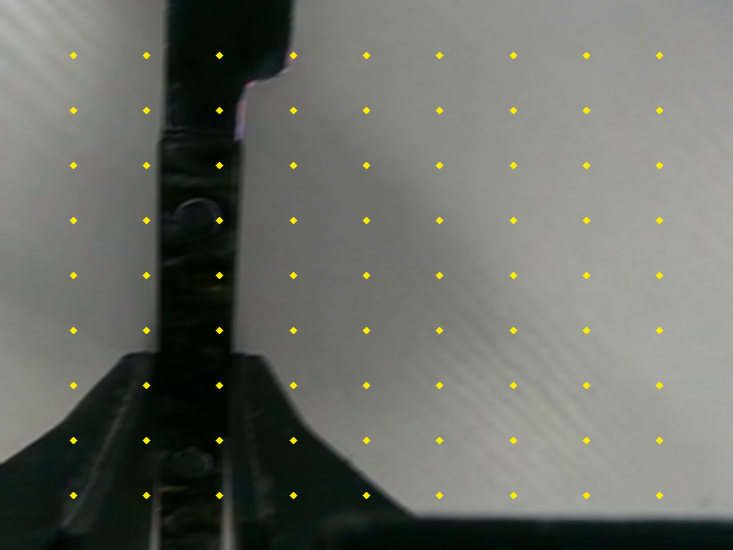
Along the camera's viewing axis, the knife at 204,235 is 4.9 inches out.
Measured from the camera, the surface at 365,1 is 4.9 inches away.
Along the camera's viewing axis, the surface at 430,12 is 5.0 inches out.
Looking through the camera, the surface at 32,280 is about 5.5 inches away.
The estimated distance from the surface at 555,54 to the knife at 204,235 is 2.3 inches.
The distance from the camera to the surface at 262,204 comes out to 5.5 inches.
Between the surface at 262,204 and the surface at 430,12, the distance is 1.5 inches.
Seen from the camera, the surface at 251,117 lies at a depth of 5.2 inches.
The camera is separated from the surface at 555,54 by 5.3 inches.
